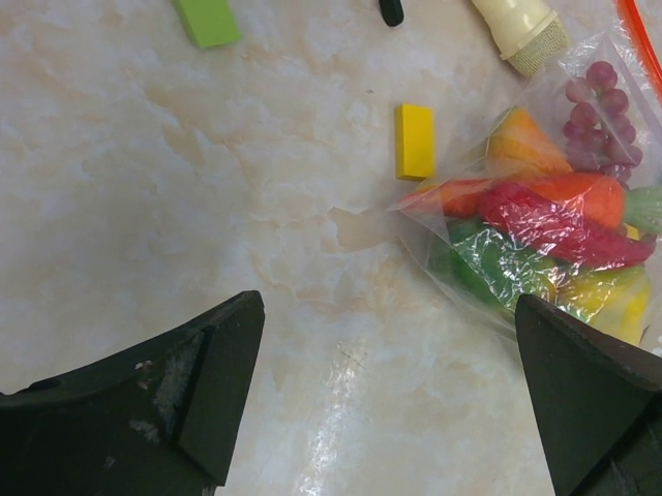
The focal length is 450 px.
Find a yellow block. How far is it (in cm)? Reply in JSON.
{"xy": [413, 118], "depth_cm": 30.8}
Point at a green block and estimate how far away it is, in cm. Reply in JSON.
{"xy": [215, 26], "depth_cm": 25.0}
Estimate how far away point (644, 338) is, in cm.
41.9
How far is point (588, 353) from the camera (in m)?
0.094
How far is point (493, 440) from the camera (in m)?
0.333
